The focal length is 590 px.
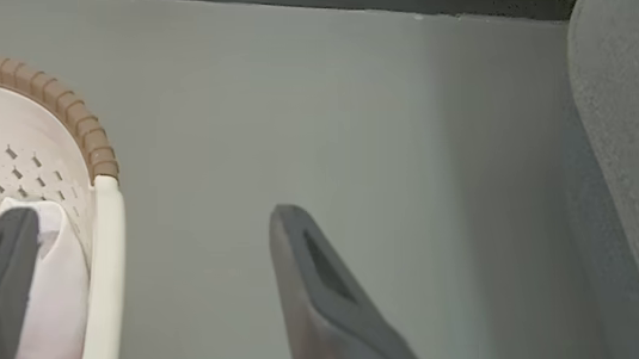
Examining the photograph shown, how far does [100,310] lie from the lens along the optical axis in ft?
0.485

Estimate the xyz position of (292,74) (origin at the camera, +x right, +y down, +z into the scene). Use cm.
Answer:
(-2.1, -7.5, 42.3)

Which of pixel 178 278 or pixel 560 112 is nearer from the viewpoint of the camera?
pixel 178 278

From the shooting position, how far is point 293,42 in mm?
440

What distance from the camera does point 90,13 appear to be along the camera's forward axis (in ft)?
1.373

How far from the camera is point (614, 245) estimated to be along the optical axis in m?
0.299

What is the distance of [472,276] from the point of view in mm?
364

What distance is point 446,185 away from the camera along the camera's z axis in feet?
1.297

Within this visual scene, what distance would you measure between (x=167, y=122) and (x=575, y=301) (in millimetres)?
268

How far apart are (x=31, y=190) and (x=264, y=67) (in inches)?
8.46

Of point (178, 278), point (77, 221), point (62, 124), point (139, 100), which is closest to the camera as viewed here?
point (62, 124)

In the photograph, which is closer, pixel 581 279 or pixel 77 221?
pixel 77 221

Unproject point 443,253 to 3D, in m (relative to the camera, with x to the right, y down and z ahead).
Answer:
(0.071, 0.044, 0.369)

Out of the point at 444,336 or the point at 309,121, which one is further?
the point at 309,121

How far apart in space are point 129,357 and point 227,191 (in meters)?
0.120

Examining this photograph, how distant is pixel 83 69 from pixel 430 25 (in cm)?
26.2

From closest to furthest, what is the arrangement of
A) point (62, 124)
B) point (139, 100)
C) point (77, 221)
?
point (62, 124), point (77, 221), point (139, 100)

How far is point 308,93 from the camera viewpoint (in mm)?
417

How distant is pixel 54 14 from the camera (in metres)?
0.412

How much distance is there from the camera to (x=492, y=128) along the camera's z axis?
42.7 centimetres

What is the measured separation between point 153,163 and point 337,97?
138 millimetres

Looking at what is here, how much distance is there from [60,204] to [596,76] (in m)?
0.252

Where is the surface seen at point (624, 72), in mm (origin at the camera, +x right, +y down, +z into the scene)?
(126, -45, 281)
